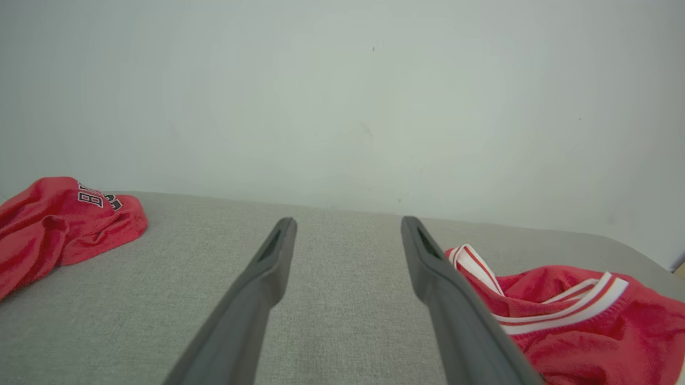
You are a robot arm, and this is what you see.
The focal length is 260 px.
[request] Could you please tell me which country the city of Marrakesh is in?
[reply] Marrakesh is in Morocco.
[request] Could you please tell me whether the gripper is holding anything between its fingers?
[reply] No, it's empty.
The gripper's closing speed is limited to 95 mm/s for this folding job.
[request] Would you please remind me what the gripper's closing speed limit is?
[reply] 95 mm/s
[request] closer to camera: point (225, 140) or point (204, 36)?
[reply] point (204, 36)
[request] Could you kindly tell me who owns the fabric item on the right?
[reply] I can't tell from the photo.
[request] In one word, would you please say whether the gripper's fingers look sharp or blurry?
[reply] Blurry
[request] Tell me the distance from the camera to the garment seen at (584, 320). (in inches) Round it. Digits only.
[reply] 7
[request] camera to point (294, 303) distance pls
(in inches) Round it. Digits only.
[reply] 9
